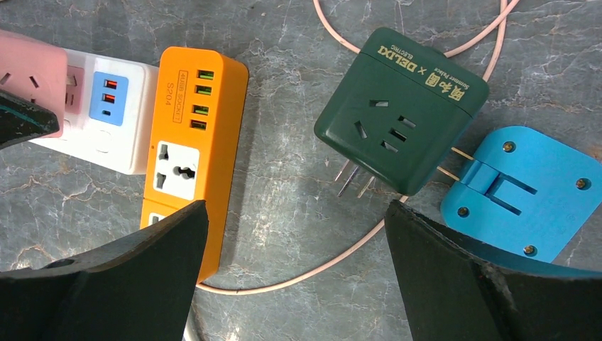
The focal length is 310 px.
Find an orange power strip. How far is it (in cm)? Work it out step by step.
Pixel: (204, 78)
Endpoints: (149, 157), (233, 170)
Apparent size = √((233 - 149)² + (170 - 157)²) = 85 px
Physical size ≈ 5.6 cm
Depth = focal length × physical size / apparent size = 310 × 5.6 / 85 = 20.4 cm
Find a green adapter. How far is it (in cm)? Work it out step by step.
Pixel: (408, 99)
Endpoints: (362, 167), (439, 51)
Apparent size = √((439 - 362)² + (167 - 51)²) = 139 px
Physical size ≈ 5.7 cm
Depth = focal length × physical size / apparent size = 310 × 5.7 / 139 = 12.7 cm
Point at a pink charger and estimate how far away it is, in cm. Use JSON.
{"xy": [32, 60], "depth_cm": 18.2}
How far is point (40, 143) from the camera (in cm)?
24.0
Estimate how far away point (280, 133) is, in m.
0.208
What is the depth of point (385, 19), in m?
0.183
